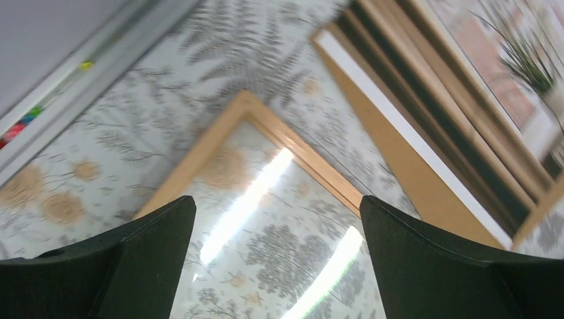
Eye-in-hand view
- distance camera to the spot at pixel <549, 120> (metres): 0.40
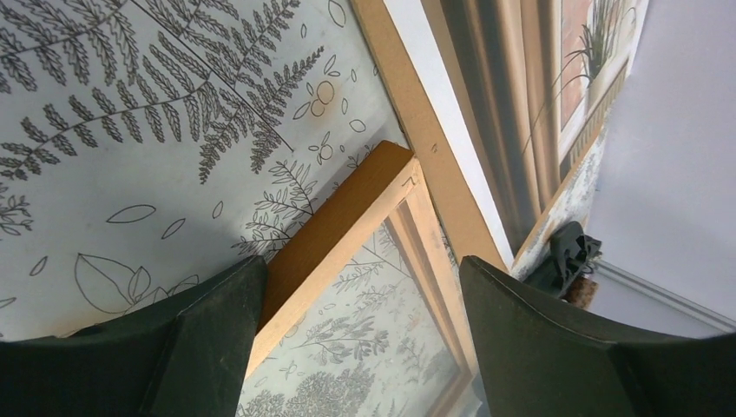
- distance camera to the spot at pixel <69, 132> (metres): 0.09
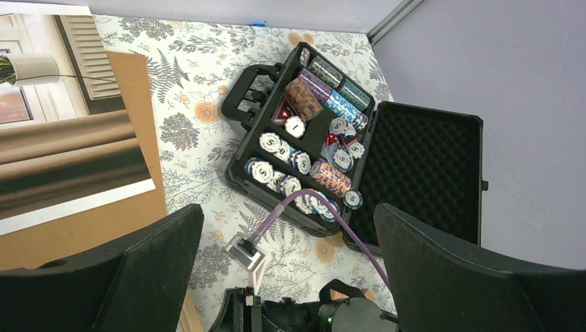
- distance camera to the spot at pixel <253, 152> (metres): 0.47
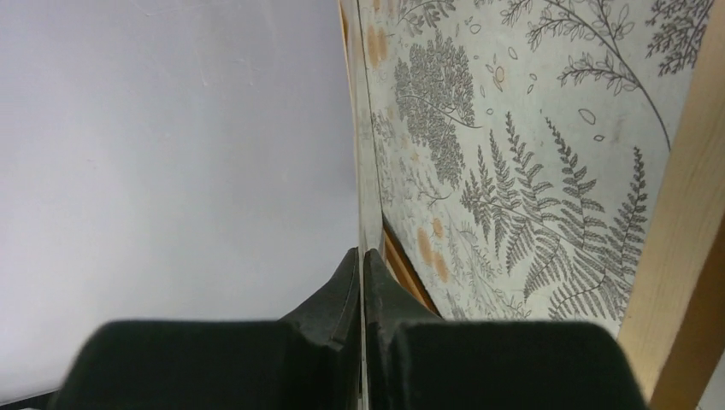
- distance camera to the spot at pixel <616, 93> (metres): 0.12
